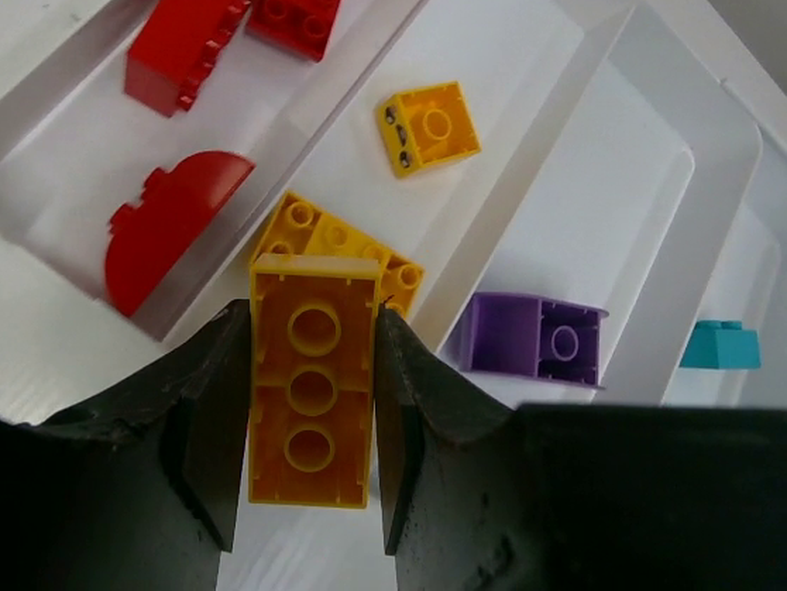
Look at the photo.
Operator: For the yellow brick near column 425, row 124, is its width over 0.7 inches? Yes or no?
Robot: Yes.
